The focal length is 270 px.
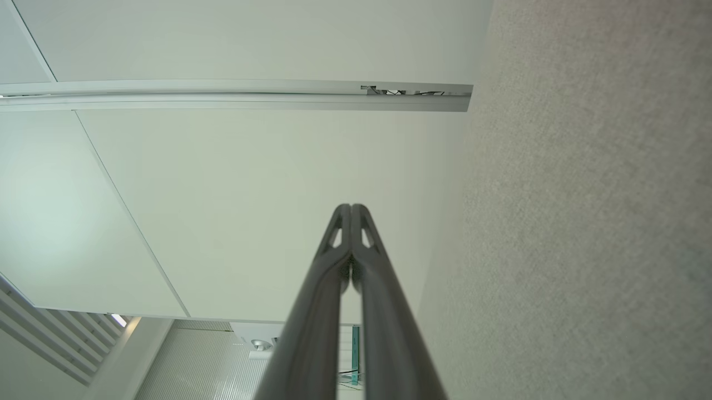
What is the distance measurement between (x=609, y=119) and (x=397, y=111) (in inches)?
21.79

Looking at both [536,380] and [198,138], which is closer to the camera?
[536,380]

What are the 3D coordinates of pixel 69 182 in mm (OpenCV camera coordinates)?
(-868, -41, 799)

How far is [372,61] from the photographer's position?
1.978 feet

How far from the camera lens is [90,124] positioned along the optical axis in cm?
70.1

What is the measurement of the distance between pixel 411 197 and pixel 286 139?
395mm

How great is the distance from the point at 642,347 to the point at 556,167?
0.109 m

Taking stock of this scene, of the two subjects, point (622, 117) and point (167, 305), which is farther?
point (167, 305)

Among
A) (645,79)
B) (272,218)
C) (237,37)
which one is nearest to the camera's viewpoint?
(645,79)

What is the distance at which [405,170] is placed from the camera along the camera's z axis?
76.8 cm

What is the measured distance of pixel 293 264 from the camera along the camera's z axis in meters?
1.022

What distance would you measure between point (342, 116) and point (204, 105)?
0.340 meters

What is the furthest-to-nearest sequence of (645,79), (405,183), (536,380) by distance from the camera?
1. (405,183)
2. (536,380)
3. (645,79)

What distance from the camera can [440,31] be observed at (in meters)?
0.564

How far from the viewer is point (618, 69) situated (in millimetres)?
137

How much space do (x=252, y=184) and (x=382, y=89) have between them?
0.456 meters

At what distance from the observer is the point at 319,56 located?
598 mm

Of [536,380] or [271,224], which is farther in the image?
[271,224]

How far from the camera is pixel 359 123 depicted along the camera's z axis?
687 millimetres

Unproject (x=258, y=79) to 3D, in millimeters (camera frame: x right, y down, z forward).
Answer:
(-222, -270, 631)

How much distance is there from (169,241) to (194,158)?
0.392 metres

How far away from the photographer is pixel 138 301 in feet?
3.792

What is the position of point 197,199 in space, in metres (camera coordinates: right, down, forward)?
(-0.486, 0.010, 0.844)
